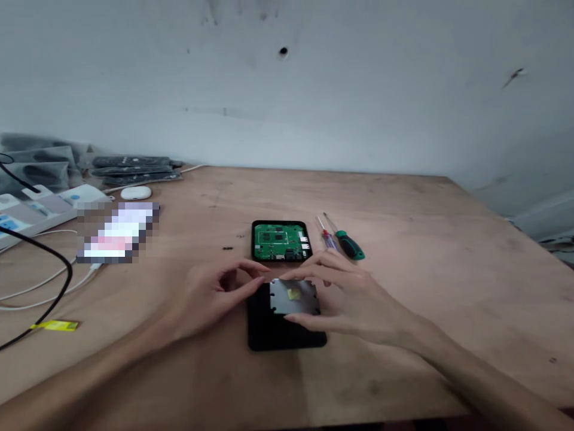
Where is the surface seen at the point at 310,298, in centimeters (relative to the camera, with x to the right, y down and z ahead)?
(2.9, 14.3, 24.9)

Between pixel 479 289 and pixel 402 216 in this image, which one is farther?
pixel 402 216

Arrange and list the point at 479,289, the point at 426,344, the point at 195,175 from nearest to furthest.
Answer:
the point at 426,344
the point at 479,289
the point at 195,175

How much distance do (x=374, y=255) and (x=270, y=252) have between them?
206mm

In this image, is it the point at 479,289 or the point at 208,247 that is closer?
the point at 208,247

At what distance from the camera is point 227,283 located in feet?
0.888

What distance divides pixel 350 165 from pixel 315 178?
124mm

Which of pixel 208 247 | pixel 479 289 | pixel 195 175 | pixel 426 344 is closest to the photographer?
pixel 426 344

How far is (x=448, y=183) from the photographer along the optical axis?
2.263 ft

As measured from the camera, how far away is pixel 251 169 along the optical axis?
0.545m

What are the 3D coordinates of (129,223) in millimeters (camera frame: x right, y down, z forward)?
(-308, 20, 329)

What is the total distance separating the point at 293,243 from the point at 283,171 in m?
0.311

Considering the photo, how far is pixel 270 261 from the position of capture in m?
0.335

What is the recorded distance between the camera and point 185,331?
0.192 meters

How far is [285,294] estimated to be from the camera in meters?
0.243

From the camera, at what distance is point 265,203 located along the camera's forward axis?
441mm

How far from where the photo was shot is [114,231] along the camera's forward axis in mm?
313

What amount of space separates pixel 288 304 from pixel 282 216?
0.234 metres

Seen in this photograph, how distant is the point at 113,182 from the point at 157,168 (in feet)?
0.352

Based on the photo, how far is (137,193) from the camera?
0.371 metres

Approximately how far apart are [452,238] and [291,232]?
14.39 inches

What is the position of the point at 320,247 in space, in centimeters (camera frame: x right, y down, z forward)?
(6.4, 8.3, 38.0)

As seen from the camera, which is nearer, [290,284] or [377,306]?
[377,306]
